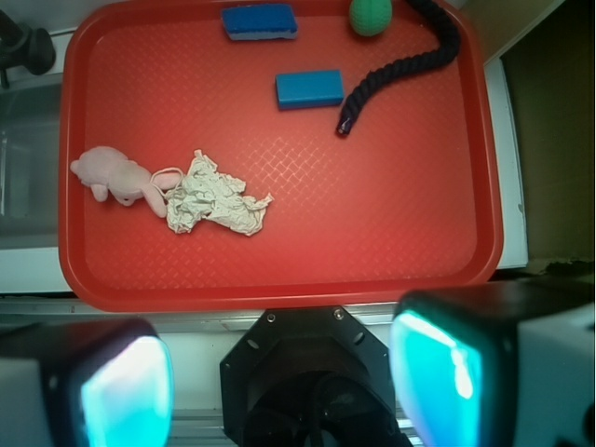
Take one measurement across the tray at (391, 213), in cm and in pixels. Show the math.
Actual size: about 40.3 cm
Edges: (60, 155), (494, 155)
Apparent size = 494 - 60 = 434 px
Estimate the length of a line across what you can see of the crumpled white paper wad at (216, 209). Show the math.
Actual size: about 7.6 cm
Edges: (179, 185), (253, 234)
Apparent size = sqrt((253 - 179)^2 + (234 - 185)^2) = 89 px
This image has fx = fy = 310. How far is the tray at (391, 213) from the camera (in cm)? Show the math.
Depth = focal length * actual size / apparent size = 310 * 40.3 / 434 = 28.8 cm
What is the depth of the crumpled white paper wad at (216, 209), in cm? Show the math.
Depth = focal length * actual size / apparent size = 310 * 7.6 / 89 = 26.5 cm
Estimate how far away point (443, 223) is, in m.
0.288
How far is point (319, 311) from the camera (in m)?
0.264
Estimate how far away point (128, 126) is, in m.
0.283
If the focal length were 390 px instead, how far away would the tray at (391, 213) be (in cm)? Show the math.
Depth = focal length * actual size / apparent size = 390 * 40.3 / 434 = 36.2 cm
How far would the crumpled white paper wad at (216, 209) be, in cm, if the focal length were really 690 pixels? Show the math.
Depth = focal length * actual size / apparent size = 690 * 7.6 / 89 = 58.9 cm
